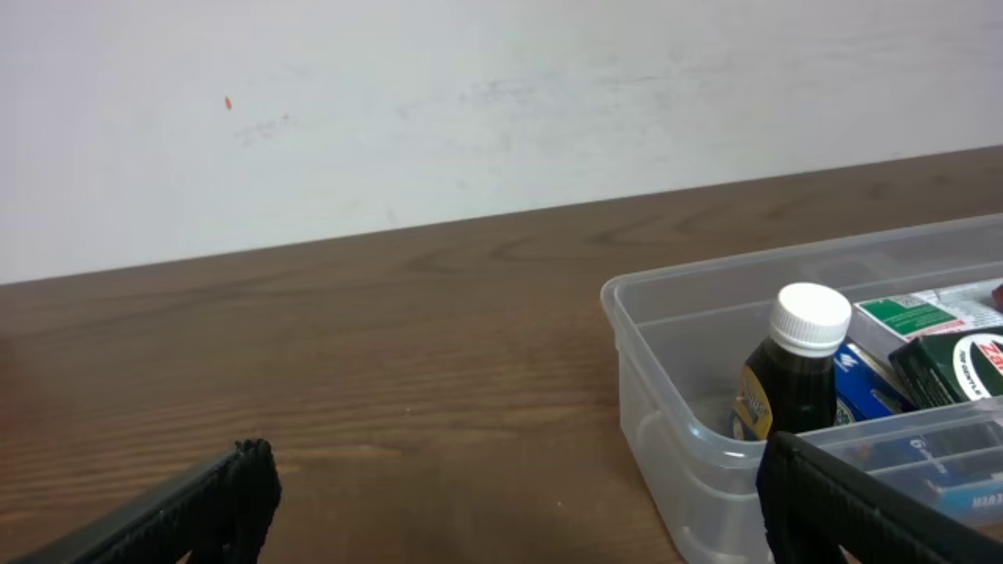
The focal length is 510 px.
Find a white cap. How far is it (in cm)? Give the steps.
Location: (809, 318)
Edges: (798, 355), (821, 285)
Size in the image = √((821 − 798)² + (355 − 285)²) = 74 px
Physical size ≈ 3.3 cm
Distance = focal length × physical size / size in the image = 510 × 3.3 / 74 = 22.7 cm
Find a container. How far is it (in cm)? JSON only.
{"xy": [687, 310], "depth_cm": 29.8}
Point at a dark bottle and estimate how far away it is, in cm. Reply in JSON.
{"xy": [785, 401], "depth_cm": 22.9}
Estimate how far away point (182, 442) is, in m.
0.34
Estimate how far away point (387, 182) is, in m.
0.58
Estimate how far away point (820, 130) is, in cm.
61.7
